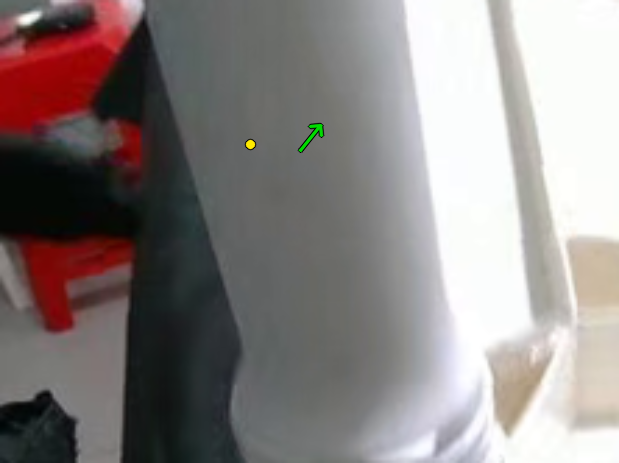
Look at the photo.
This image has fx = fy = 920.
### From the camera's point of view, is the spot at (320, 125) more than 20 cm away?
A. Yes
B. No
B

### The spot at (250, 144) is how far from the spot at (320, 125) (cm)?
1.0 cm

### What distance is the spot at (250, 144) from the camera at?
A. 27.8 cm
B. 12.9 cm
B

